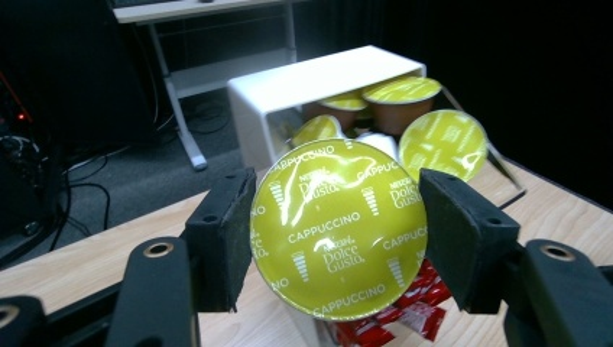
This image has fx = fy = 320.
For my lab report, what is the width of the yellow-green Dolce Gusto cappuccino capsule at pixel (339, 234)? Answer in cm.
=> roughly 4.9 cm
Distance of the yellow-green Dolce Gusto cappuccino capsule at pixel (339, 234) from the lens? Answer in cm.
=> It's roughly 8.3 cm from the lens.
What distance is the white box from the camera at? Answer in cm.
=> It's 21.1 cm away.
